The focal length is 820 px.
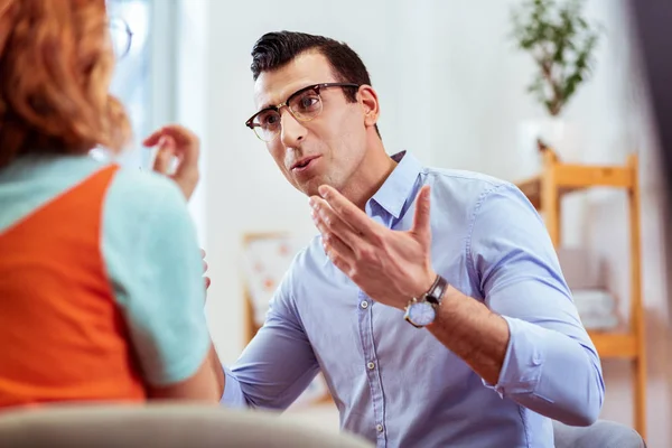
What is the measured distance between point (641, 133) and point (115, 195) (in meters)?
2.42

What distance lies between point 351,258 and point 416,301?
0.11 metres

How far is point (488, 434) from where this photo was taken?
4.65 feet

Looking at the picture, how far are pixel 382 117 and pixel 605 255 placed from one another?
3.84 ft

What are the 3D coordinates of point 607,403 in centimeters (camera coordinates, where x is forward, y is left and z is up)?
(290, -96, -63)

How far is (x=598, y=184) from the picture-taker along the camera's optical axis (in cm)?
274

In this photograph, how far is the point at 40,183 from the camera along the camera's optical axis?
0.76 m

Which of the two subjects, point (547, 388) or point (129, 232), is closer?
point (129, 232)

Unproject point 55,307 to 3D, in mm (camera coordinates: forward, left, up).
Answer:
(710, 243, -72)

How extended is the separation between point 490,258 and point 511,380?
0.92 feet

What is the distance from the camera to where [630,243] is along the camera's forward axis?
9.06ft

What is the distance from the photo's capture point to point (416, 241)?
1.13 meters

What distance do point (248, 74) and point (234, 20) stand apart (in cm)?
23

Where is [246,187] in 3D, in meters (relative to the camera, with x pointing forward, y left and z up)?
(3.39, 0.37, 0.15)

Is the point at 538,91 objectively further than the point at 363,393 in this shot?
Yes

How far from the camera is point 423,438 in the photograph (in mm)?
1452

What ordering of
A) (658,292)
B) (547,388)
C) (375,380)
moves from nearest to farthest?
(547,388) < (375,380) < (658,292)

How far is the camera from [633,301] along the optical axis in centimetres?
267

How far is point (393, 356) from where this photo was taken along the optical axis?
1503 mm

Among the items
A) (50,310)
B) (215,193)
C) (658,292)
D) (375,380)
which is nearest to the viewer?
(50,310)

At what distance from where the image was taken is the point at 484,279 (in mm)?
1432

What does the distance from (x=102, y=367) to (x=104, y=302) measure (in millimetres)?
57

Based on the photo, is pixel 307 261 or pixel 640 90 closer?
pixel 307 261
